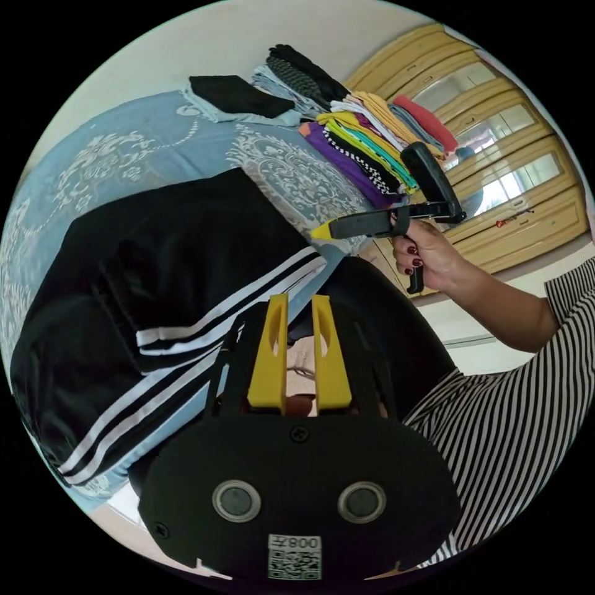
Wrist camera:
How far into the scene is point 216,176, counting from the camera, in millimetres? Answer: About 295 mm.
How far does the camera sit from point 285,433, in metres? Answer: About 0.047 m.
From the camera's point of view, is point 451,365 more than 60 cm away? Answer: No.
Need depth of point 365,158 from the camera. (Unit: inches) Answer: About 20.7 in.
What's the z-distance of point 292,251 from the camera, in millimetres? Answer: About 325 mm.
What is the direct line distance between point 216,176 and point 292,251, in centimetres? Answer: About 24.8 cm.
